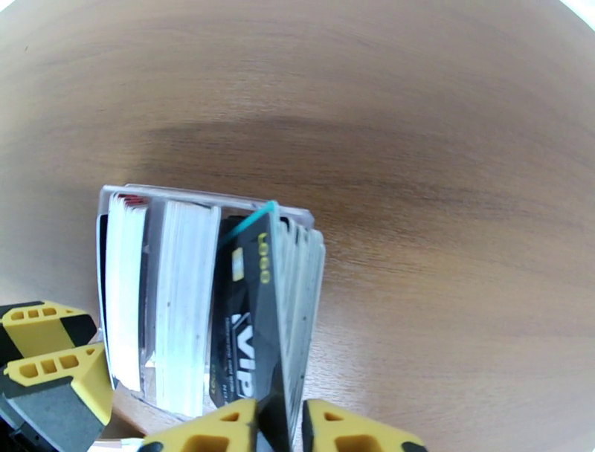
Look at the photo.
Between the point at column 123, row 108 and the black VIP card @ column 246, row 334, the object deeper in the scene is the point at column 123, row 108.
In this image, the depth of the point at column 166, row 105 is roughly 16.3 cm.
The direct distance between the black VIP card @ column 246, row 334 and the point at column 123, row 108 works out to 16.5 cm.
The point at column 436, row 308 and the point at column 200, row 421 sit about 14.5 cm from each other.
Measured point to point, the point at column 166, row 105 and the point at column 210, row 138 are 3.8 cm apart.
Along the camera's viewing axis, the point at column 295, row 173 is 16.3 cm out.
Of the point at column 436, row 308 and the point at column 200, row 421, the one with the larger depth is the point at column 436, row 308.
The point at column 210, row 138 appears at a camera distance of 16.4 cm.
